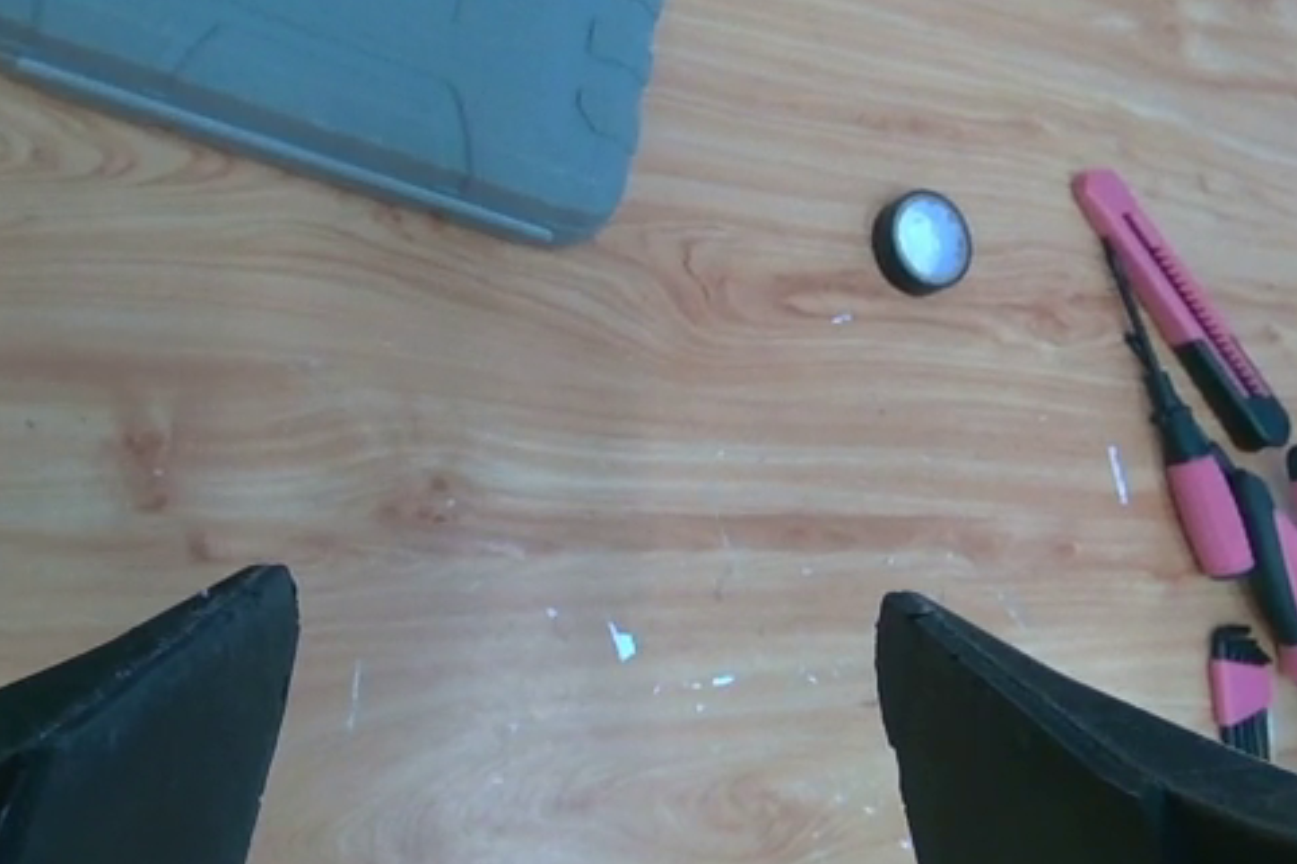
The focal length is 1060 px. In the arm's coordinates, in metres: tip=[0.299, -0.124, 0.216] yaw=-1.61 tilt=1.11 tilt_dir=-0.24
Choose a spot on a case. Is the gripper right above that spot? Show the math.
Case: pixel (402, 9)
Going straight down, the gripper lands at: (346, 642)
Gap right in the picture ≈ -0.006 m (measured in the arm's xy plane; from this camera angle, the point appears right of the landing spot)
Gap up in the picture ≈ 0.188 m
Picture right, in the arm's axes = (cos(yaw), sin(yaw)) = (cos(-1.61), sin(-1.61)) = (-0.039, -0.999)
Picture up, in the arm's axes = (-sin(yaw), cos(yaw)) = (0.999, -0.039)
Move = gap right · picture right + gap up · picture up = -0.006 · (-0.039, -0.999) + 0.188 · (0.999, -0.039) = (0.188, -0.001) m
Target = tip + move = (0.299, -0.124) + (0.188, -0.001) = (0.487, -0.125) m
Length of the move = √(0.188² + (-0.001)²) = 0.188 m
Lined up (within 0.02 m)? 0.188 ≥ 0.02, so no
